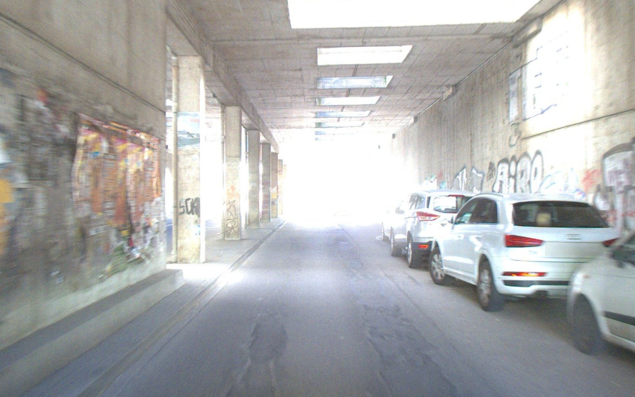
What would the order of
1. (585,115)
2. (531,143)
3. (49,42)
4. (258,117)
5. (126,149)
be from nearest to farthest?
(49,42) → (126,149) → (585,115) → (531,143) → (258,117)

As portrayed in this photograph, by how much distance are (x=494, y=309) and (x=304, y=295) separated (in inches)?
117

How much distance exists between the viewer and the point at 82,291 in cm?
618

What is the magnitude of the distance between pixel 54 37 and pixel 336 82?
16033mm

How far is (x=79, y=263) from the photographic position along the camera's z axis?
6.05m

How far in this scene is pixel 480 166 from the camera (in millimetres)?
18175

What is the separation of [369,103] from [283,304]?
16804 mm

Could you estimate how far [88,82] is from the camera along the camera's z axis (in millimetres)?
6256

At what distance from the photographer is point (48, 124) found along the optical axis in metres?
5.34

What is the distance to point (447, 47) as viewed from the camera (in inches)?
614

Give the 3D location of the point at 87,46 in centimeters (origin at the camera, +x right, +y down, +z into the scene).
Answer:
(-233, -146, 631)

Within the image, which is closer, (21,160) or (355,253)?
(21,160)

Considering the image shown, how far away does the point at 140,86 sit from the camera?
8250 millimetres

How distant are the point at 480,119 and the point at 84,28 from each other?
13842 mm

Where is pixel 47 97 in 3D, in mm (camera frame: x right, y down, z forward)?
(-2319, -826, 5359)

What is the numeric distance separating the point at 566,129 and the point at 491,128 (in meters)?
4.99

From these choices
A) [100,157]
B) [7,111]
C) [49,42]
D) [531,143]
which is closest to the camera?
[7,111]

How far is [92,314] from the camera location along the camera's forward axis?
6020 mm

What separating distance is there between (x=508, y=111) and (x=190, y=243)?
8.31 m

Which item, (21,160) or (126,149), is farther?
(126,149)

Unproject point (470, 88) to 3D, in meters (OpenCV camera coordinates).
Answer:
(4.69, -3.22, 19.33)

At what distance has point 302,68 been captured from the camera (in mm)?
17382

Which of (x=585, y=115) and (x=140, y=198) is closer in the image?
(x=140, y=198)
